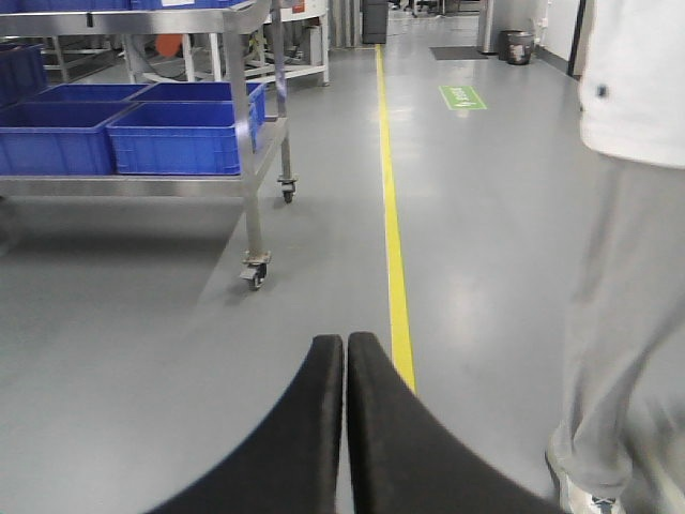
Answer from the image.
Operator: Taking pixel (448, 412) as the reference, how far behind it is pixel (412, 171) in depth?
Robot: 4.9 ft.
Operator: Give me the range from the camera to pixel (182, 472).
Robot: 4.0 ft.
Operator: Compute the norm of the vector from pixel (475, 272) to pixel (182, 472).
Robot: 3.9 ft.
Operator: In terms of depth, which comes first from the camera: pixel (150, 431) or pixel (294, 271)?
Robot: Pixel (150, 431).
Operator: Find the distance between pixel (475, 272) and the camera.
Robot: 6.3 ft.
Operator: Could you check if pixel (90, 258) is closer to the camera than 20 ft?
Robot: Yes.
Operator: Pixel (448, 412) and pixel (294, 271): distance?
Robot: 2.7 ft.
